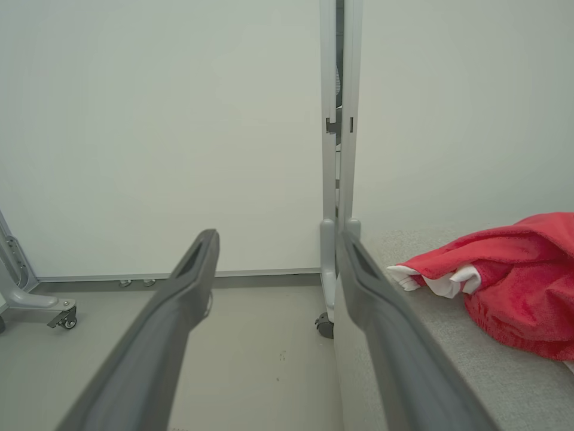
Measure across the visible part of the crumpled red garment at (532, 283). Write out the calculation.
True span: about 12.6 cm
Edges: (501, 343), (570, 212)
Apparent span = sqrt((570 - 501)^2 + (343 - 212)^2) = 148 px
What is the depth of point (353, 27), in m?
0.611
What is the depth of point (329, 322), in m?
0.703
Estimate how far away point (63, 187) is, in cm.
80.7
